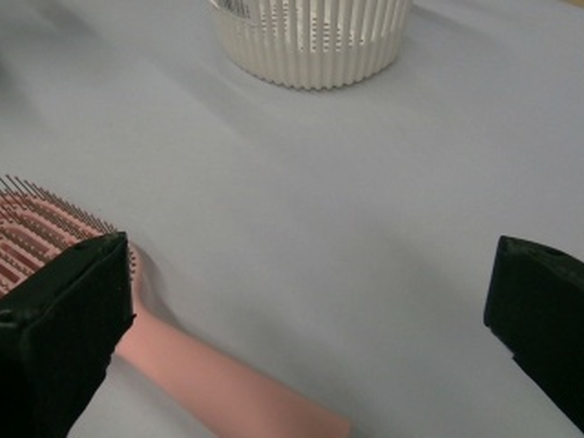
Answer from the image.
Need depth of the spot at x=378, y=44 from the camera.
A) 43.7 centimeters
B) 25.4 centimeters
B) 25.4 centimeters
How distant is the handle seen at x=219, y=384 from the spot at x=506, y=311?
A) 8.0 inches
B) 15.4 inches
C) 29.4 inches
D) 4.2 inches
D) 4.2 inches
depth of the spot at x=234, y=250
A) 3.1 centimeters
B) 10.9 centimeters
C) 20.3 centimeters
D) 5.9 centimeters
C) 20.3 centimeters
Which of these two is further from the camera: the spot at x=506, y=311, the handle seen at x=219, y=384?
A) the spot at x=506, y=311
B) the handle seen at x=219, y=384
B) the handle seen at x=219, y=384
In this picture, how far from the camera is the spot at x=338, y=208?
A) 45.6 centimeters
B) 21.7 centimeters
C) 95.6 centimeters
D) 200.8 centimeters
B) 21.7 centimeters
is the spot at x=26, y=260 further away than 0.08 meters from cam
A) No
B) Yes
B) Yes
